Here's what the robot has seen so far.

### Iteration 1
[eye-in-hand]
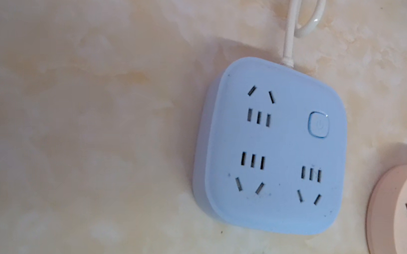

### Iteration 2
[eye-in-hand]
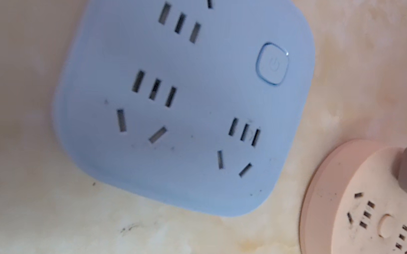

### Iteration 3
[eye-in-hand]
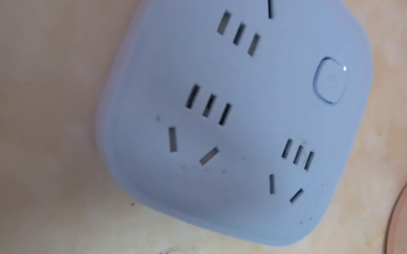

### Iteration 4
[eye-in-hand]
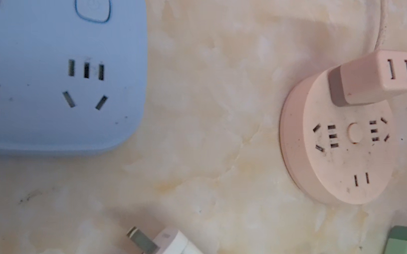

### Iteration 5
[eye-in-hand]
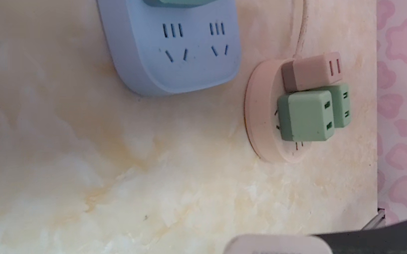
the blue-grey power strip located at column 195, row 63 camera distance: 23.0 cm
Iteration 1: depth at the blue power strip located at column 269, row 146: 19.9 cm
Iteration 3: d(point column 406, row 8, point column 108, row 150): 18.4 cm
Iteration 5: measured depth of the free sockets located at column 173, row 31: 21.8 cm
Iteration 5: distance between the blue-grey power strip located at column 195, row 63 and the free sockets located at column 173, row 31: 2.4 cm
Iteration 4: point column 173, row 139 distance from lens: 21.5 cm
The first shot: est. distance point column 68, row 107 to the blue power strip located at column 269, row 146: 11.4 cm
